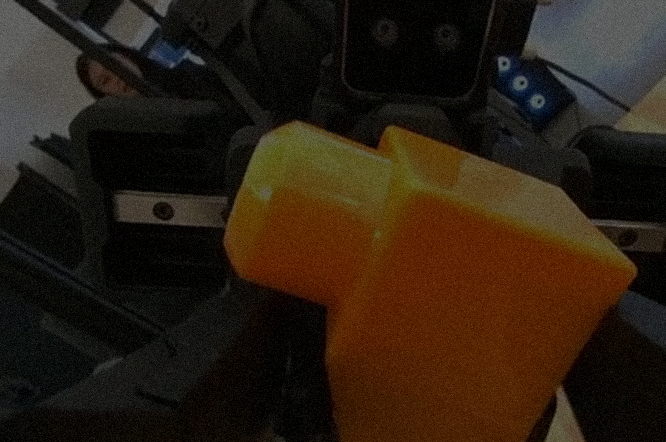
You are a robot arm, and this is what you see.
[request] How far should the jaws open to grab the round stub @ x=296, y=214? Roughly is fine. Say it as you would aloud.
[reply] Two centimetres
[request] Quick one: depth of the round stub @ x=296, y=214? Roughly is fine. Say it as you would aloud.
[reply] Eight centimetres
